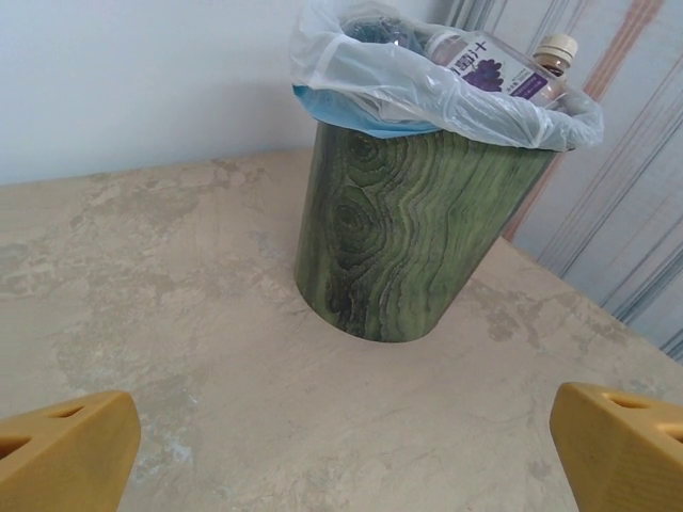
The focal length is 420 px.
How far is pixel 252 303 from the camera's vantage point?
1.438ft

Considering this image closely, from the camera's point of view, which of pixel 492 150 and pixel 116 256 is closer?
pixel 492 150

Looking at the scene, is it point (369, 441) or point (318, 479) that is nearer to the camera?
point (318, 479)

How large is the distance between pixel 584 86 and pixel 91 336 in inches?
27.79

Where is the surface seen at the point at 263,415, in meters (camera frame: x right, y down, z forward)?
(-0.062, 0.135, 0.345)

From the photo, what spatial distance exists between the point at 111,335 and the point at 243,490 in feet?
0.59

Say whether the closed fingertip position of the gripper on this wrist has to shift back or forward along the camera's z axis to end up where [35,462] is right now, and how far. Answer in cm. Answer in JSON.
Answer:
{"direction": "back", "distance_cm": 2.8}

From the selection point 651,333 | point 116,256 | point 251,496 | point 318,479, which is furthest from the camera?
point 651,333

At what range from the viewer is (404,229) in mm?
351

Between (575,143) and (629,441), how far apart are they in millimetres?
282

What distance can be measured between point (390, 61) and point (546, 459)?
1.211 ft

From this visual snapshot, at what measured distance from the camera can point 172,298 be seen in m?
0.42

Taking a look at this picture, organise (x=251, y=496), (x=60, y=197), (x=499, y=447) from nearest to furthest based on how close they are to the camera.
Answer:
(x=251, y=496) → (x=499, y=447) → (x=60, y=197)

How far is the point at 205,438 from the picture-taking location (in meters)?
0.32

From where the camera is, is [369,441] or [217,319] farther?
[217,319]

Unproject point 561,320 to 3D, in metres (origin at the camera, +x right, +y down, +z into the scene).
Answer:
(0.299, 0.089, 0.549)

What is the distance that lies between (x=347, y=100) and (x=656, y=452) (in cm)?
27.0

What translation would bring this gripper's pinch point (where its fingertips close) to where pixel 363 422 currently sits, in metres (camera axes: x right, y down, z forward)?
(0.022, 0.114, 0.269)

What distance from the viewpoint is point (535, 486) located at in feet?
1.16

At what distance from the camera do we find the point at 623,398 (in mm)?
81

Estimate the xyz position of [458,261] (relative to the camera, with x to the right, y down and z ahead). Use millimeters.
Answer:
(112, 8, 383)

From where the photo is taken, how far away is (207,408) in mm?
338

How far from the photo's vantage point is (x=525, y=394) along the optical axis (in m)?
0.43

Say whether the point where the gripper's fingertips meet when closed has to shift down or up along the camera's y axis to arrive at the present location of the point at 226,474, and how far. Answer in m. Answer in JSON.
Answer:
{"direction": "down", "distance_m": 0.128}

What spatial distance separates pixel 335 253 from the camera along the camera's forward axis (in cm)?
39.1

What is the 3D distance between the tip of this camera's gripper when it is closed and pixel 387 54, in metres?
0.24

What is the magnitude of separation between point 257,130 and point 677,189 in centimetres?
61.5
